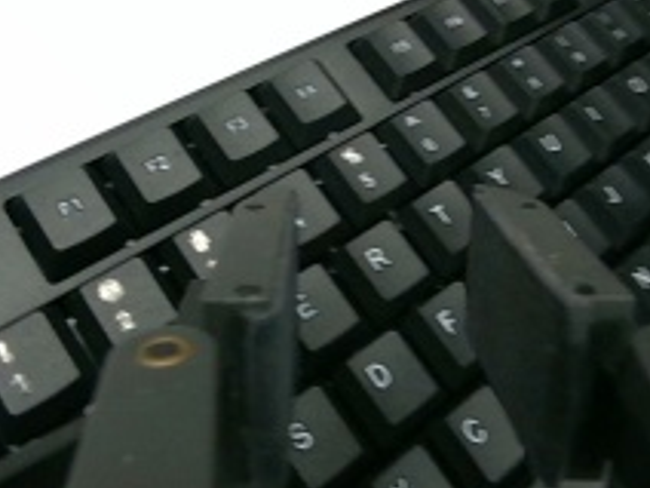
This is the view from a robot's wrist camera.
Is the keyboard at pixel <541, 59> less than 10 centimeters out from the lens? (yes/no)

No

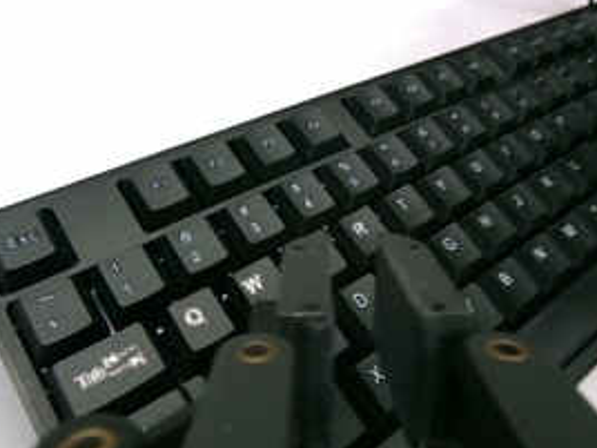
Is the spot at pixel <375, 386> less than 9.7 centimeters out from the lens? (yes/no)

No

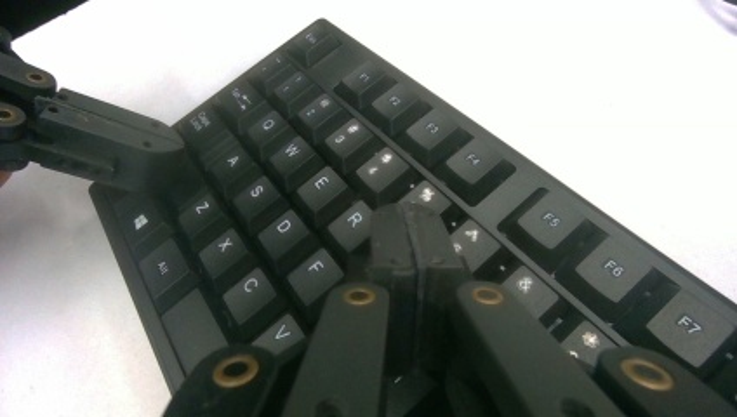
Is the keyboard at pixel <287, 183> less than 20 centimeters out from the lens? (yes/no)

Yes

